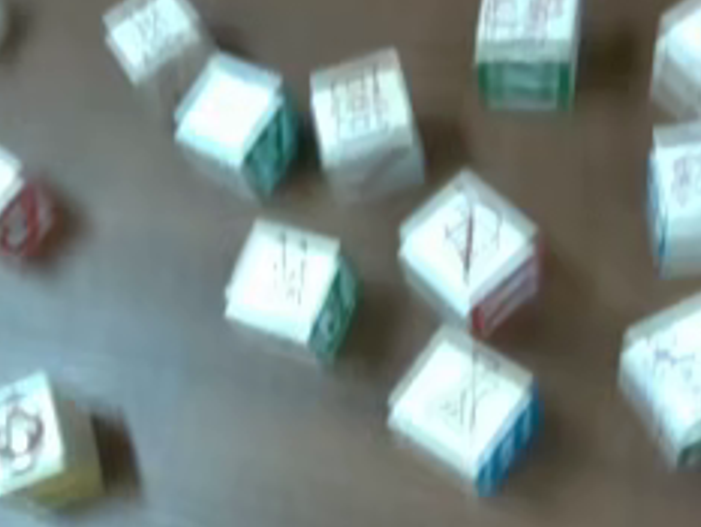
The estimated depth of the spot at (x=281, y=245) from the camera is 0.310 m.
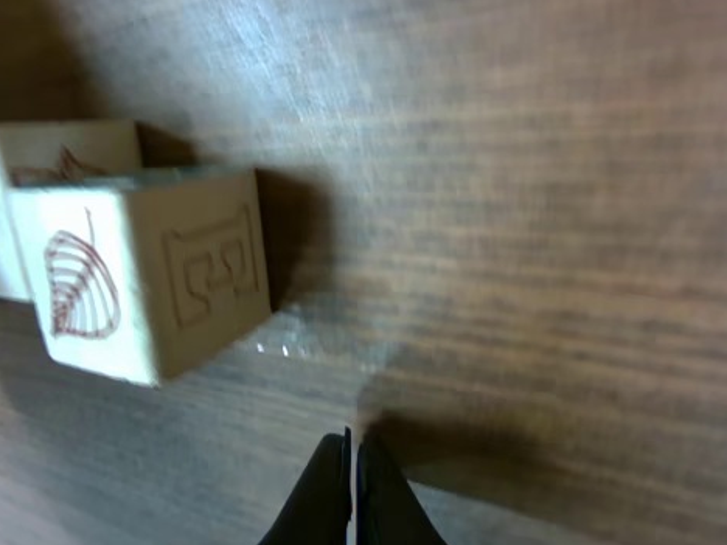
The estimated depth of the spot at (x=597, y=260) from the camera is 0.070 m.
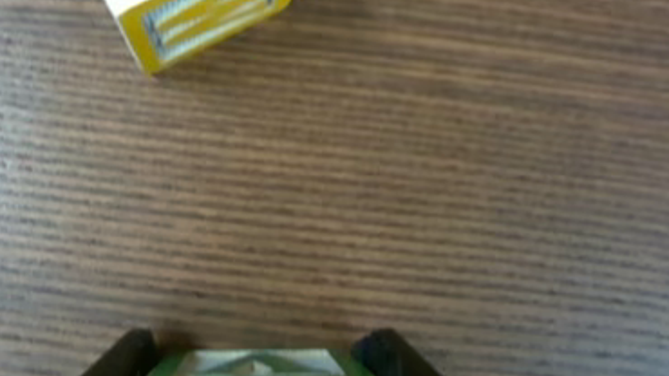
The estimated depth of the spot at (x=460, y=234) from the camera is 0.109 m.
